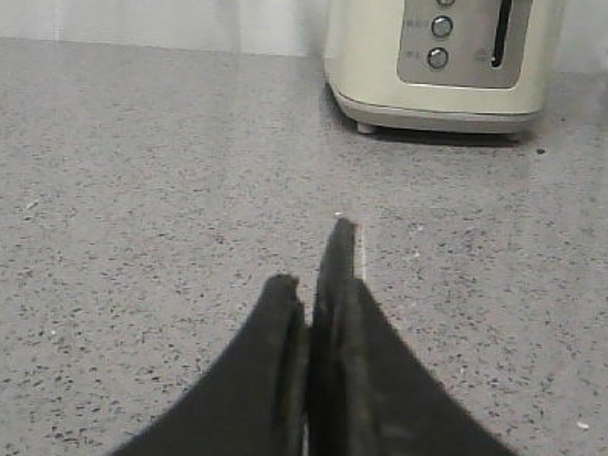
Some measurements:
| deeper of pixel column 492, row 11 and pixel column 394, row 364 | Pixel column 492, row 11 |
| greater camera distance (pixel column 69, row 375, pixel column 16, row 296) | Pixel column 16, row 296 |
| more distant: pixel column 449, row 237 or pixel column 14, row 32 | Pixel column 14, row 32 |
| camera range to pixel column 391, row 315 | 31.1 centimetres |
| real distance pixel column 14, row 32 to pixel column 394, row 364 | 74.5 centimetres |
